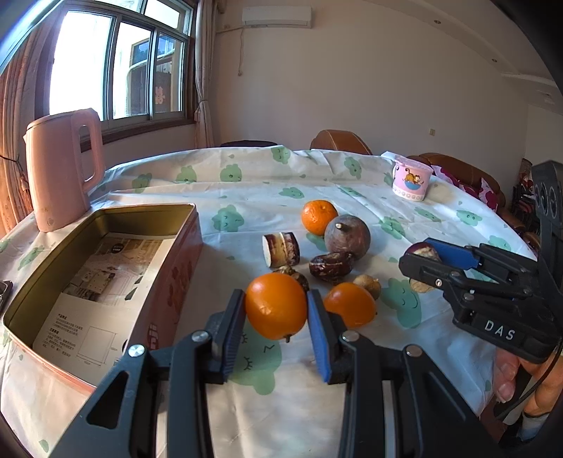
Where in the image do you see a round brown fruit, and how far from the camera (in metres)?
(347, 237), 0.198 metres

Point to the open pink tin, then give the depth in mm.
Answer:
(165, 282), 132 mm

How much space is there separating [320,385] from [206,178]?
1.317 feet

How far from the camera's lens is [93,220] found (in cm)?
19.7

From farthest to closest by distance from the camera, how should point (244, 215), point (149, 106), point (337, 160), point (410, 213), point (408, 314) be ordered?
point (149, 106)
point (337, 160)
point (410, 213)
point (244, 215)
point (408, 314)

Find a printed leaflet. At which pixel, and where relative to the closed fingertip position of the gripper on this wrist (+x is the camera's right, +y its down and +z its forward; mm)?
(99, 289), offset (-175, 13, 26)

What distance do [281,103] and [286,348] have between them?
2601mm

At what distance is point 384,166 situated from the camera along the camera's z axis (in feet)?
1.66

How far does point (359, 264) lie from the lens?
219 millimetres

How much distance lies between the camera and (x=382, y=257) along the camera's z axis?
23.1 centimetres

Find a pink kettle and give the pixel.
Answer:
(63, 169)

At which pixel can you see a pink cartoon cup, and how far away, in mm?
[412, 183], 402 mm

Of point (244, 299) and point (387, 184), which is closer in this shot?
point (244, 299)

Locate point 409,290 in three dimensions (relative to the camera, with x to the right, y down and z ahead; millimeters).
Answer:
(134, 50, 183)

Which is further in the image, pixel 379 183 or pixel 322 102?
pixel 322 102

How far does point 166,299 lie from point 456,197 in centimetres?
58.8

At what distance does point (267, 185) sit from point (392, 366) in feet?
1.25

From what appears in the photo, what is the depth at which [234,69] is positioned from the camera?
75.20 inches

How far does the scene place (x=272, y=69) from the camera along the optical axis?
1.90 meters

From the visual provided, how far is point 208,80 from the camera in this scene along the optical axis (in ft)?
5.87

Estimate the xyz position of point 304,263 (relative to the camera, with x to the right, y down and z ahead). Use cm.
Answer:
(2.9, 2.3, 21.6)

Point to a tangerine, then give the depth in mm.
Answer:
(318, 217), 249 mm

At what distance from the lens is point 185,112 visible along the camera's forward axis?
1.85m
